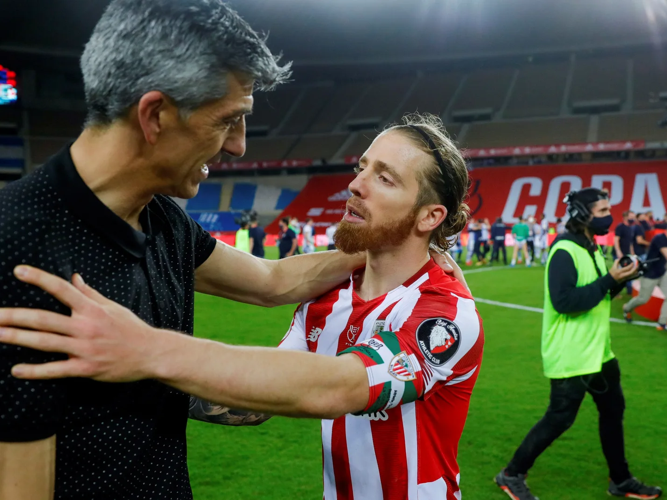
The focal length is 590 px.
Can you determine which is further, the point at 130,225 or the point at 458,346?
the point at 458,346

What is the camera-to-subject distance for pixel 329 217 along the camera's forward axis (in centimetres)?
3871

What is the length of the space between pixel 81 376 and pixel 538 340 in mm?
8802

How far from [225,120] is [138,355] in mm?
632

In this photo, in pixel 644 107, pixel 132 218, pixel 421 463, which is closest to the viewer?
pixel 132 218

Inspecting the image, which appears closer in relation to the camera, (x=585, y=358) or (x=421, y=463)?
(x=421, y=463)

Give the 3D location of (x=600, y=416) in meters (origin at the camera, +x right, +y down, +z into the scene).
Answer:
(2.04, 1.27, 4.44)

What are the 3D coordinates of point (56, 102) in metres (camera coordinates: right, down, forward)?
(-20.34, -10.88, 44.78)

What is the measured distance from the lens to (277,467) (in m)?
4.98

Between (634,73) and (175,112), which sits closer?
(175,112)

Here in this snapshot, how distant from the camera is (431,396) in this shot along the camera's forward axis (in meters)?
2.13

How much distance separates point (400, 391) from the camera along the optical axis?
65.9 inches

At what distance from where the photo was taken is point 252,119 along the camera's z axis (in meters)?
47.3

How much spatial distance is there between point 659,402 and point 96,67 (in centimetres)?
676

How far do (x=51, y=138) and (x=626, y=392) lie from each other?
146 ft

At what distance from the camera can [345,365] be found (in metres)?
1.60

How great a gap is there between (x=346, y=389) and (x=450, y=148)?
126 cm

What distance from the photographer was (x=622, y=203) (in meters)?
31.8

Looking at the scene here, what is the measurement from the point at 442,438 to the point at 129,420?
1.14m

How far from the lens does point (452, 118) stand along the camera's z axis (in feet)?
135

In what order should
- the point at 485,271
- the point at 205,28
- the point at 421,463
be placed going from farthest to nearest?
the point at 485,271 > the point at 421,463 > the point at 205,28

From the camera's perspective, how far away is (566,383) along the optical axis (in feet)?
14.5

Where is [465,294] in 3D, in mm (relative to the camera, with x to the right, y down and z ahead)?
(489, 166, 2178)
